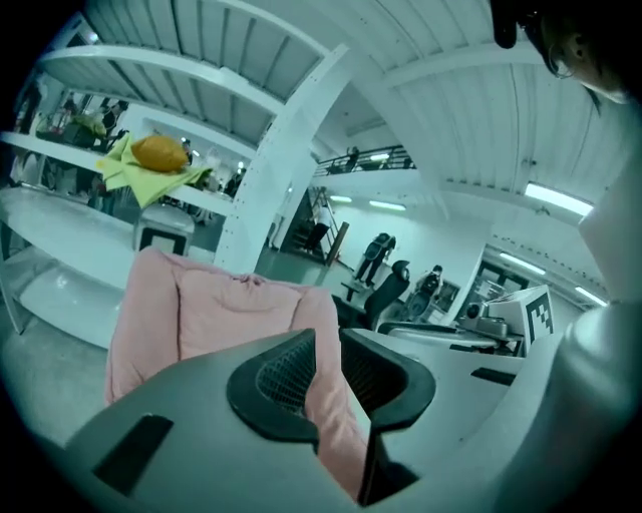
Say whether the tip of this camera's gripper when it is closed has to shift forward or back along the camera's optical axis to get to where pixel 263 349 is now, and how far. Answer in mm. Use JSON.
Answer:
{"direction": "back", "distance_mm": 39}

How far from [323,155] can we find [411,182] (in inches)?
118.07

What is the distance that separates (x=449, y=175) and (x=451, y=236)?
1.390 m

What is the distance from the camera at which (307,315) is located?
20.06 inches

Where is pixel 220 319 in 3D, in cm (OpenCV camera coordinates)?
(-27.5, 16.8, 33.9)

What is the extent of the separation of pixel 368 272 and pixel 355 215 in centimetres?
198.7

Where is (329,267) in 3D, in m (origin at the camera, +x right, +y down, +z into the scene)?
(0.131, 0.285, 3.741)

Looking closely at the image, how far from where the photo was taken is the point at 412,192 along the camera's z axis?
2968mm

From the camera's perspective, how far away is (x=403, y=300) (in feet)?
10.390

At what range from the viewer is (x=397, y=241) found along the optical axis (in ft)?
11.729

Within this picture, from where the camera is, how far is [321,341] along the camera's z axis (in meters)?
0.462

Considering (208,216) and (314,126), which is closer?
(314,126)

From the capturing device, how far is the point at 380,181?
3236 mm

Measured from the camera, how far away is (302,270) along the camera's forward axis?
9.224 feet

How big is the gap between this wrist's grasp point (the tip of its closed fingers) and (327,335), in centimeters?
42.4

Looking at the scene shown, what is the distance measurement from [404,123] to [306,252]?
2970 millimetres

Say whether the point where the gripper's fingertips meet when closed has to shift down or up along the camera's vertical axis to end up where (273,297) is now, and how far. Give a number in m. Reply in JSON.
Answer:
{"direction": "down", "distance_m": 0.076}

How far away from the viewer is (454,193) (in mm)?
1982

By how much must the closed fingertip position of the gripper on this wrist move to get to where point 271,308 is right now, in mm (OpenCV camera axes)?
(-169, 108, 327)

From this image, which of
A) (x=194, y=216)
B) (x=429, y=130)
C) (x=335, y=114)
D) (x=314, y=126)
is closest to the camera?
(x=314, y=126)

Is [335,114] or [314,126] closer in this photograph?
[314,126]

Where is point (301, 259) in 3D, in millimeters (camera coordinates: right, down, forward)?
(-504, 77, 3329)

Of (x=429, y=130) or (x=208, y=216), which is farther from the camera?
(x=208, y=216)

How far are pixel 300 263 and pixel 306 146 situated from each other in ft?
7.820

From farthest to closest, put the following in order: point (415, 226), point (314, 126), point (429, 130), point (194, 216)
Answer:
point (415, 226) > point (194, 216) > point (429, 130) > point (314, 126)

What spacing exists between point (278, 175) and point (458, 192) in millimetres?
2715

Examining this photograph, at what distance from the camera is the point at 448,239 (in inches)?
107.95
